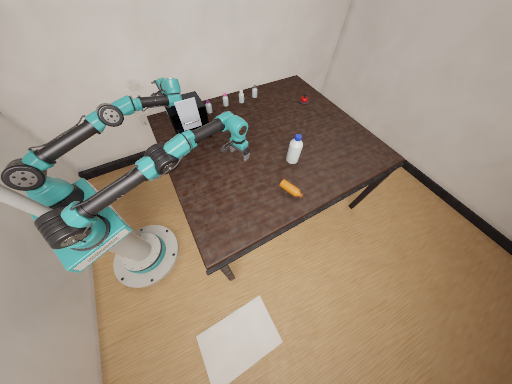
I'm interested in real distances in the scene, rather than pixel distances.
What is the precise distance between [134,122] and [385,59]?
111.87 inches

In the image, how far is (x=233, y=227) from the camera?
103.0 cm

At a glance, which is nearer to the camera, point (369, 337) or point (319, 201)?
point (319, 201)

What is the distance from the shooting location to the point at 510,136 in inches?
58.14

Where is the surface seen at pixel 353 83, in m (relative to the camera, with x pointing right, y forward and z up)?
(1.321, 2.429, 1.470)

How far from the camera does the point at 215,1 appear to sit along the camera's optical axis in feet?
4.940

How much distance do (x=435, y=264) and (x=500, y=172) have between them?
99.5 centimetres

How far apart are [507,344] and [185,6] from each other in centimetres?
364.5

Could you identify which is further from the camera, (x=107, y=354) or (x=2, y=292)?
(x=107, y=354)

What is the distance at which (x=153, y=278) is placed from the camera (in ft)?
4.922

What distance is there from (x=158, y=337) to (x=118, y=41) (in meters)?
2.290

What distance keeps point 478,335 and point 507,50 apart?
2.174m

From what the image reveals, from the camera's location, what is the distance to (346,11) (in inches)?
84.16

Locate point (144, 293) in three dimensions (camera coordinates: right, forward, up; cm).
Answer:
(-92.1, 148.1, -83.8)

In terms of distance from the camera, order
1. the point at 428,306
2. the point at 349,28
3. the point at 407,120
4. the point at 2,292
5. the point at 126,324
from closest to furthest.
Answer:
the point at 2,292 → the point at 126,324 → the point at 428,306 → the point at 407,120 → the point at 349,28

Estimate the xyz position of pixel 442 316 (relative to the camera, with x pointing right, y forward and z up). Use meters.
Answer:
(1.515, 1.457, -1.011)

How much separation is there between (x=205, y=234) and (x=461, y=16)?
101.99 inches

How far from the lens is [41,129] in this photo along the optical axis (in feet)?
5.163

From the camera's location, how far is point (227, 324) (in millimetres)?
1382

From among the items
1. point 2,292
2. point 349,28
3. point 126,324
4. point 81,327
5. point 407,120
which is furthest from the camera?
point 349,28

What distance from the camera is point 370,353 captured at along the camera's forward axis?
4.339ft

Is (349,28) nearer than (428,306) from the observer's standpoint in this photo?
No

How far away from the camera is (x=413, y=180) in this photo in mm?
2184
